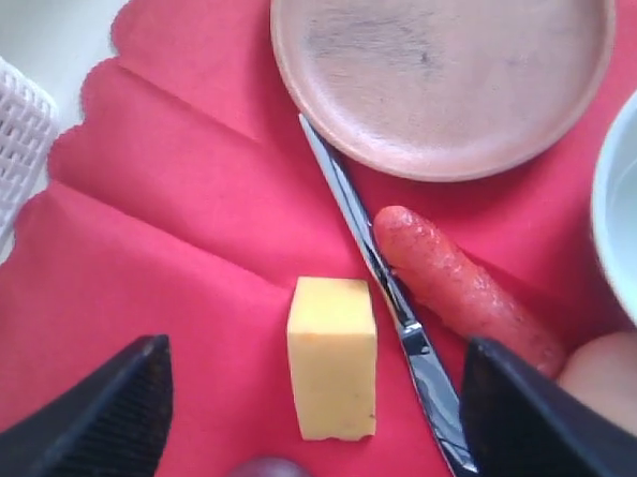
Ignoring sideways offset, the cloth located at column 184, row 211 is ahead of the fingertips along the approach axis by 13.4 cm.
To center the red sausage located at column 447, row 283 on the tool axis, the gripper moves 5.2 cm right and 2.3 cm down.
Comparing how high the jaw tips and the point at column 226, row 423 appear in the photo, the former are higher.
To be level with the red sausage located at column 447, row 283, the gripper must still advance 9.5 cm.
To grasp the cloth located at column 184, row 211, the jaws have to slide left.
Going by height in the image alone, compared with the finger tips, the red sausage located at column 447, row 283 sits higher.
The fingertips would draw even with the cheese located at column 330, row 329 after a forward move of 7.2 cm.
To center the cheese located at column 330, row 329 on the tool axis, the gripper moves 0.4 cm right and 3.2 cm down.
